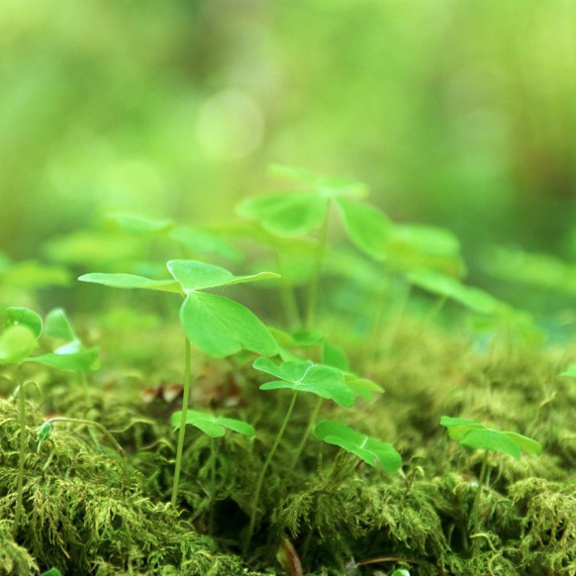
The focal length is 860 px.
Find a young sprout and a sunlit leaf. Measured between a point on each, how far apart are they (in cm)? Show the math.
Young sprout: at (201, 320), depth ≈ 17.6 cm
Sunlit leaf: at (208, 275), depth ≈ 19.0 cm
Gap in the image plane ≈ 0.9 cm
Depth gap = 19.0 - 17.6 = 1.4 cm
Total distance = √(gap in the image plane² + depth gap²) = √(0.9² + 1.4²) = 1.7 cm
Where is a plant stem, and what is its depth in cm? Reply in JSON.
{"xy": [183, 418], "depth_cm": 18.8}
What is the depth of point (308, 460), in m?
0.22
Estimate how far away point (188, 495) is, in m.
0.20
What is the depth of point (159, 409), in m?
0.23
